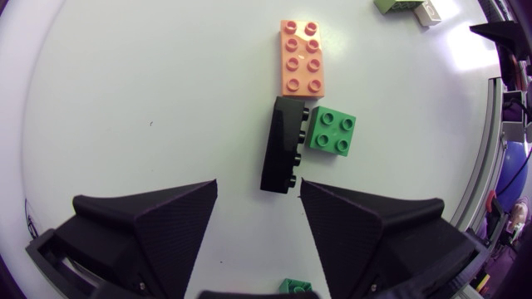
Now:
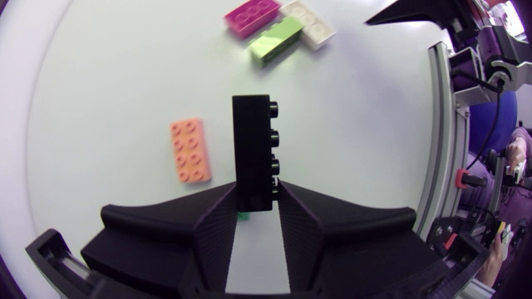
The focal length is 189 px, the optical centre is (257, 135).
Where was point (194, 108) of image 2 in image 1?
[311, 13]
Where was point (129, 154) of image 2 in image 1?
[199, 34]
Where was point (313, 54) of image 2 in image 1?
[420, 28]
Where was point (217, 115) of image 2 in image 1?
[335, 30]
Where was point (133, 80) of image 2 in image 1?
out of view
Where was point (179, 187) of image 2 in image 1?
[261, 90]
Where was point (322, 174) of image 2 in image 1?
[413, 135]
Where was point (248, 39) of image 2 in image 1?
out of view
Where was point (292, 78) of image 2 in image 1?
[404, 35]
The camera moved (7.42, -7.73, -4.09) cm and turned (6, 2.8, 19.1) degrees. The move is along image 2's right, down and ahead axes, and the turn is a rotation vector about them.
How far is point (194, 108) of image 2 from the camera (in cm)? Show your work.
Match in image 1: (311, 13)
Lens distortion: too large to triangulate
Depth ≈ 19.8 cm
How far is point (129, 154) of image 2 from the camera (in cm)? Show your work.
Match in image 1: (199, 34)
Lens distortion: too large to triangulate
Depth ≈ 19.7 cm
